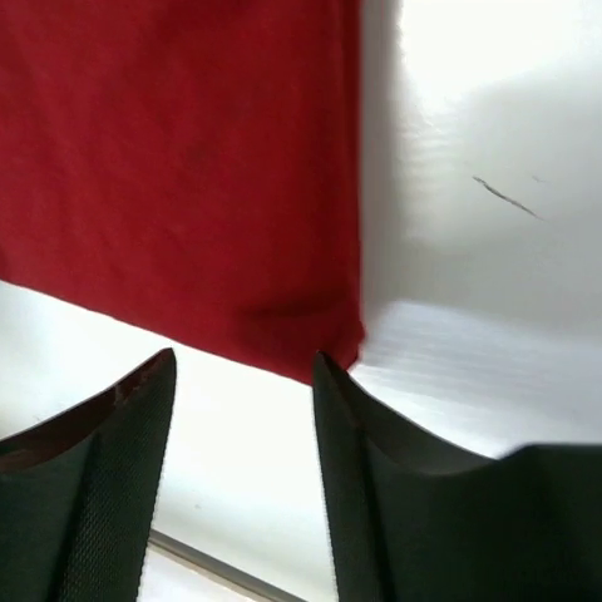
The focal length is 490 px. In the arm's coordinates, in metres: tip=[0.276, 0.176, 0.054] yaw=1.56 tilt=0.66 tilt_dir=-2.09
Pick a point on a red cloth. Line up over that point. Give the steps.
Red cloth: pixel (141, 162)
Spot straight below the gripper: (286, 321)
Offset right in the picture ≈ -0.057 m
Offset up in the picture ≈ 0.044 m
Picture right, in the arm's axes = (cos(yaw), sin(yaw)) = (cos(1.56), sin(1.56)) = (0.011, 1.000)
Picture up, in the arm's axes = (-sin(yaw), cos(yaw)) = (-1.000, 0.011)
Move = offset right * picture right + offset up * picture up = -0.057 * (0.011, 1.000) + 0.044 * (-1.000, 0.011) = (-0.045, -0.057) m
Goal = tip + move = (0.276, 0.176) + (-0.045, -0.057) = (0.231, 0.119) m
Length of the move = sqrt((-0.045)^2 + (-0.057)^2) = 0.073 m
Lined up already (within 0.02 m)? 0.073 >= 0.02, so no
